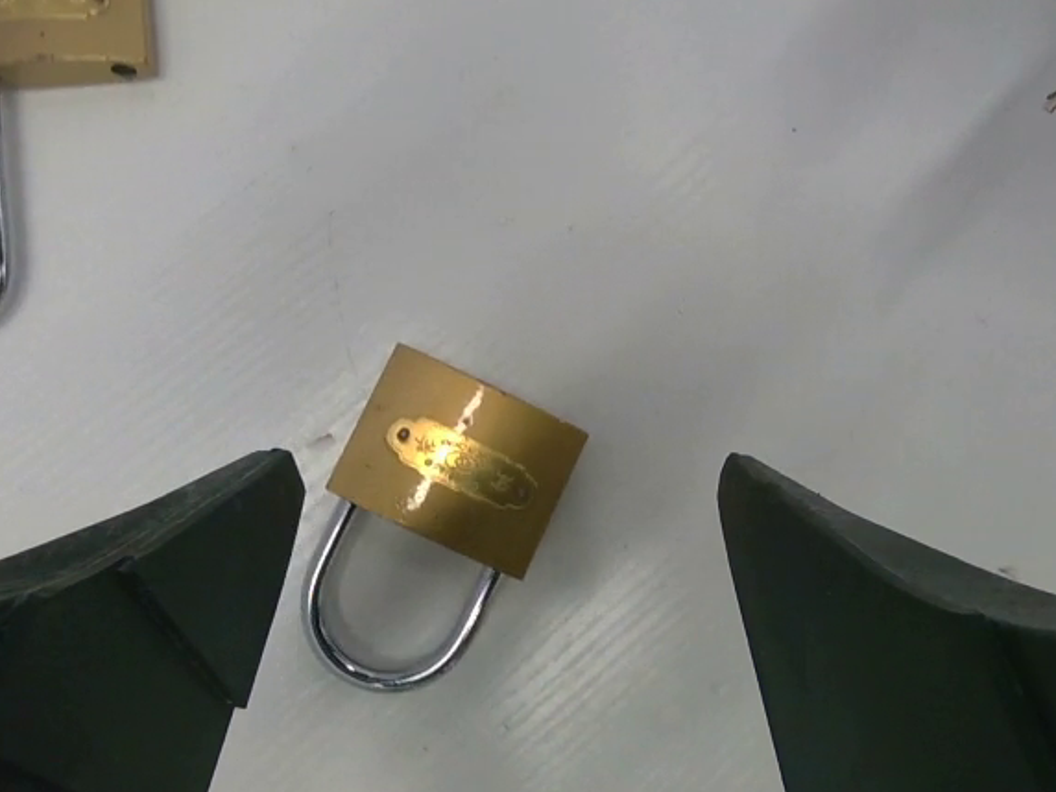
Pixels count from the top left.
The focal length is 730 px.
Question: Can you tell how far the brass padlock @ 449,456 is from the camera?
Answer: The depth is 0.218 m.

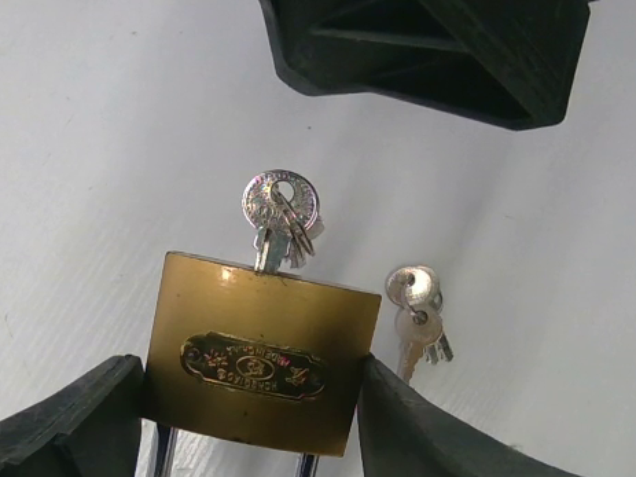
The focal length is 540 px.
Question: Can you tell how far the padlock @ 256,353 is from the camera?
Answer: The depth is 0.135 m.

